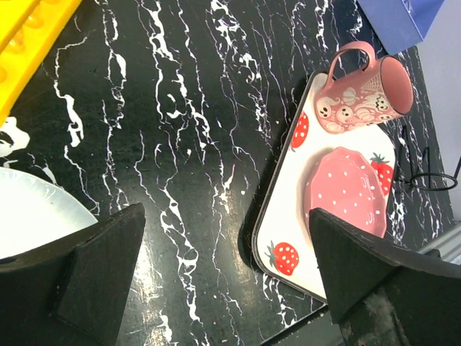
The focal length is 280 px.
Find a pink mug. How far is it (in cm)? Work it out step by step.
Position in the image: (375, 94)
Edges: (349, 43), (370, 124)
Size in pixels = √((370 − 349)² + (124 − 43)²) = 84 px
Actual size ≈ 11.9 cm
Distance = focal length × actual size ÷ size in pixels = 280 × 11.9 ÷ 84 = 39.7 cm
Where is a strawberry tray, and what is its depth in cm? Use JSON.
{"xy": [284, 254], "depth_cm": 39.4}
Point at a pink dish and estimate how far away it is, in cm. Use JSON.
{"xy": [343, 187], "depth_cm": 46.8}
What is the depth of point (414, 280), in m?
0.066
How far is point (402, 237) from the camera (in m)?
0.571
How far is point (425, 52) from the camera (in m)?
0.740
